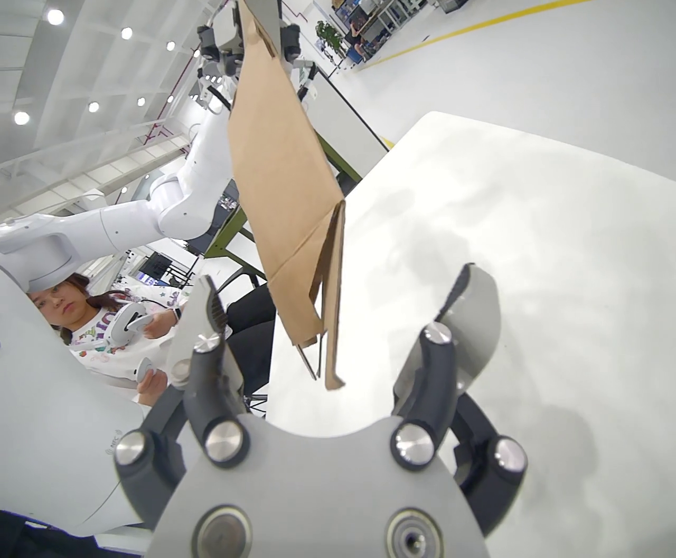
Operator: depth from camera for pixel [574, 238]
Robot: 0.216 m
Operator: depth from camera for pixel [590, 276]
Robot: 0.193 m
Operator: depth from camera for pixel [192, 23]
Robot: 4.722 m
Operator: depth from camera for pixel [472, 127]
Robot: 0.415 m
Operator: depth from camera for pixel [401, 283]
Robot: 0.361 m
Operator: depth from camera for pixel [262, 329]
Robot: 0.767 m
